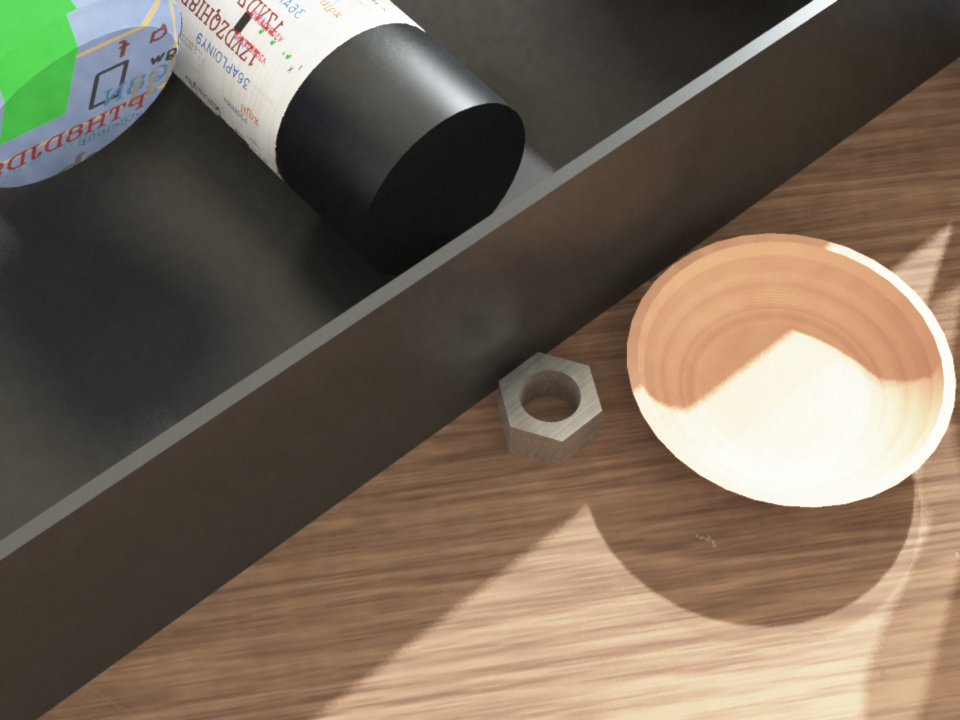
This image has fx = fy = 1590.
In camera coordinates, the bowl at pixel (791, 370) has a depth of 45.3 cm.
Going straight from the bowl at pixel (791, 370) to the spot at (577, 416) covers 6.6 cm.
The distance between the camera and the nut at pixel (549, 383) comes out to 44.6 cm.
The spot at (679, 242) has a depth from the camera of 47.2 cm.
The distance between the lens and the spot at (577, 416) is 43.2 cm.
The spot at (232, 655) and the spot at (797, 0) differ in depth, and the closer of them is the spot at (232, 655).
The estimated depth of the spot at (163, 185) from the camera is 49.0 cm.
